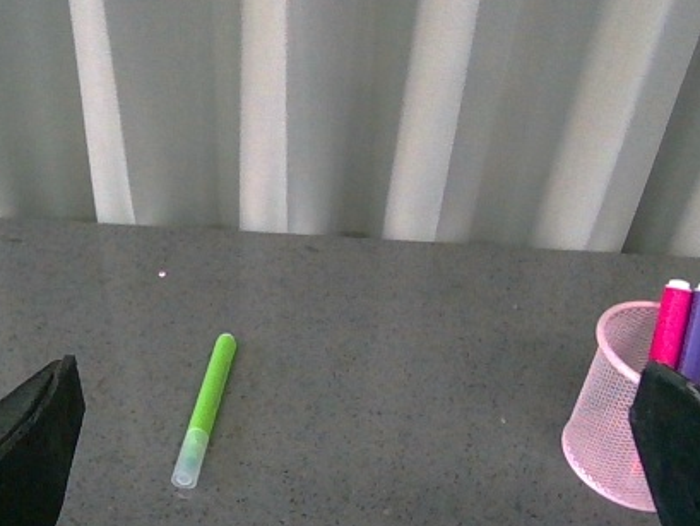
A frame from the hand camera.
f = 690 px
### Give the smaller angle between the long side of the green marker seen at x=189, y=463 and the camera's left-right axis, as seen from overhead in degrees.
87

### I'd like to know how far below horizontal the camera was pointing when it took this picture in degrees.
32

